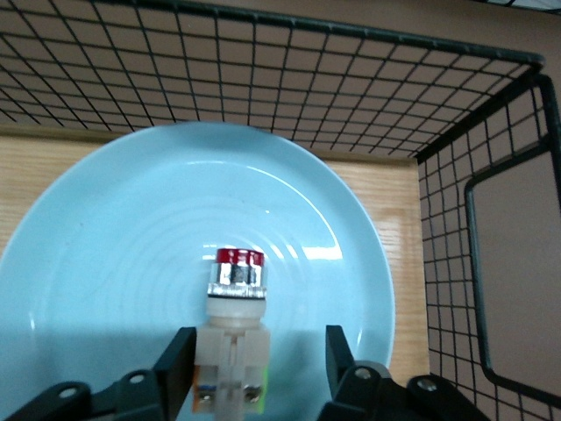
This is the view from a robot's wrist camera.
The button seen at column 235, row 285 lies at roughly 0.163 meters from the camera.
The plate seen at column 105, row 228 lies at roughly 0.176 meters from the camera.
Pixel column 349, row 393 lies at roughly 0.102 meters from the camera.
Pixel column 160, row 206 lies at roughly 0.183 meters from the camera.
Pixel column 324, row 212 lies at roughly 0.196 meters from the camera.
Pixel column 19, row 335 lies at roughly 0.153 meters from the camera.
